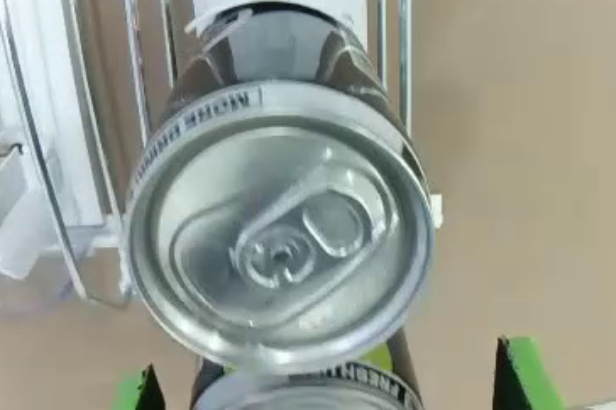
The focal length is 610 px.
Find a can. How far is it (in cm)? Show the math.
Location: (278, 241)
Opposite edges: (152, 138), (430, 254)
Size in the image = √((430 - 152)² + (254 - 138)²) = 301 px
Physical size ≈ 5.2 cm
Depth = focal length · physical size / size in the image = 610 · 5.2 / 301 = 10.5 cm
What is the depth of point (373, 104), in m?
0.10
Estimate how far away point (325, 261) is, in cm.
10.5
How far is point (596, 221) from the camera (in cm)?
27.9
